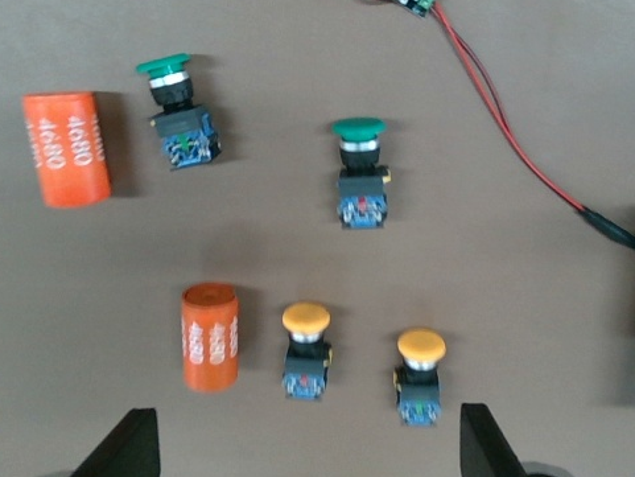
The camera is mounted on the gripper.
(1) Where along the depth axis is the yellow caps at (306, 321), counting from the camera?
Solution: 41.8 cm.
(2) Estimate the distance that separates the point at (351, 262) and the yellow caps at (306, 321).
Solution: 6.1 cm.
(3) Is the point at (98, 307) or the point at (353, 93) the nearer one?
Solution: The point at (353, 93).
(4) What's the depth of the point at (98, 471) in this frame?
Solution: 11.9 cm.
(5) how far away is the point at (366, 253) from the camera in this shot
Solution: 42.0 cm.
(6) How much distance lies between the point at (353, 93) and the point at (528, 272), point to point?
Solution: 20.2 cm.
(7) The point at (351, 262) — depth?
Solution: 42.5 cm.
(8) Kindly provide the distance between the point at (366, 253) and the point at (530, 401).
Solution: 20.4 cm.
